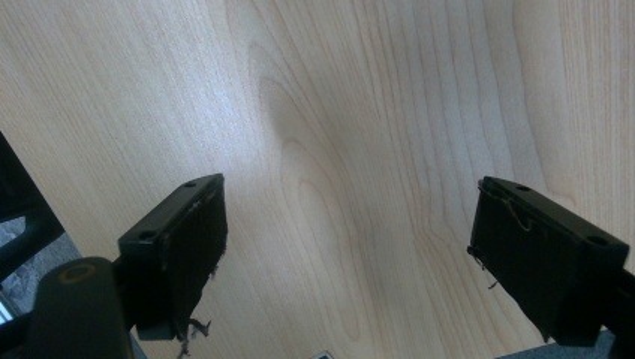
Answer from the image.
Do you think point column 246, row 96 or point column 159, row 225 is closer to the camera?
Options: point column 246, row 96 | point column 159, row 225
point column 159, row 225
Straight-line distance, point column 32, row 108 to point column 547, row 75?
Options: 24cm | 36cm | 16cm
24cm
How far away does point column 32, row 108 sit from the point where this was shot?
Options: 21cm | 10cm | 30cm | 15cm
15cm
Estimate how far from the lens point column 474, row 60 is.
Options: 56cm | 28cm | 15cm
15cm
How far away does point column 586, row 77 sit from the point where this was shot?
Options: 52cm | 15cm | 28cm
15cm
How much distance separates the camera from point column 547, row 75?
Options: 22cm | 15cm
15cm
What's the camera's distance to point column 71, row 187?
Options: 67cm | 16cm | 33cm
16cm
